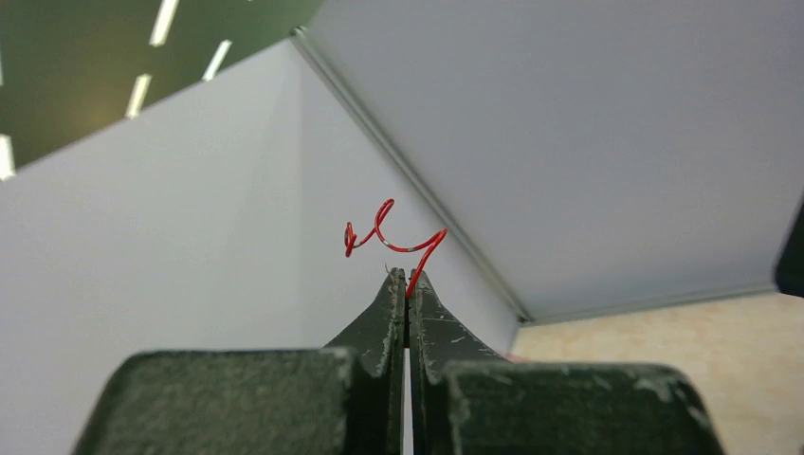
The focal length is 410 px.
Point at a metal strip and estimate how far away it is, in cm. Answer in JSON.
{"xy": [305, 43], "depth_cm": 93.5}
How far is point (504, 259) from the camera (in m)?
1.086
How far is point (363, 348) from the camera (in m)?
0.080
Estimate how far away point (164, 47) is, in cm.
286.9
